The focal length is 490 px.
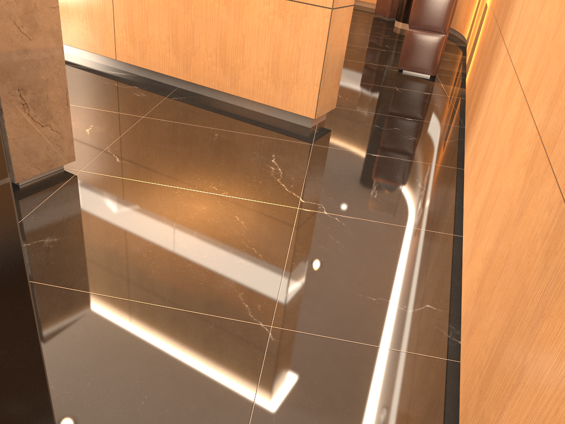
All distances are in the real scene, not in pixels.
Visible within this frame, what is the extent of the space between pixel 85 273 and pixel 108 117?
1908 millimetres

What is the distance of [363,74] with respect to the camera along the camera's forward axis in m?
5.77

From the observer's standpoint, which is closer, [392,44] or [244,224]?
[244,224]

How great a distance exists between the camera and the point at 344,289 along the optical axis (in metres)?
2.27

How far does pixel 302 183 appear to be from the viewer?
3152 mm

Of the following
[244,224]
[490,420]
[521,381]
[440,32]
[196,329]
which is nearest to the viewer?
[521,381]

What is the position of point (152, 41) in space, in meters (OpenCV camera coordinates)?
(-1.17, -1.53, 4.40)

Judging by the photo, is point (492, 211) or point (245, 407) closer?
point (245, 407)

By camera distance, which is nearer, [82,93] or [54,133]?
[54,133]

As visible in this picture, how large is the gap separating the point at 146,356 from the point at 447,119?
380cm

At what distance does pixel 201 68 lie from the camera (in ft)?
13.9

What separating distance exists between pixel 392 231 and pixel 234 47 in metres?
2.17

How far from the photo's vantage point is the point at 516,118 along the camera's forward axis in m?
2.01

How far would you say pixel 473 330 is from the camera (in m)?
1.75

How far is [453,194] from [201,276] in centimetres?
188

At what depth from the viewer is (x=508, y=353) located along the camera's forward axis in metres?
1.26

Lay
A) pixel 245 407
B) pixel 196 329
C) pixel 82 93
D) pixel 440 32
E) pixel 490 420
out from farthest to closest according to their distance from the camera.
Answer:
pixel 440 32, pixel 82 93, pixel 196 329, pixel 245 407, pixel 490 420

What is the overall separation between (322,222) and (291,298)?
2.28 ft

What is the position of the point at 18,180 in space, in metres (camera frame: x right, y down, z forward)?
(-1.42, -0.17, 2.64)

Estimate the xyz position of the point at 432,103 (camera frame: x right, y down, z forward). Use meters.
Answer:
(1.55, -1.12, 5.06)

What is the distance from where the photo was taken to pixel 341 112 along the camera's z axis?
4463mm

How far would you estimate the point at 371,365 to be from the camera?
189 cm

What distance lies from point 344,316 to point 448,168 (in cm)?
196
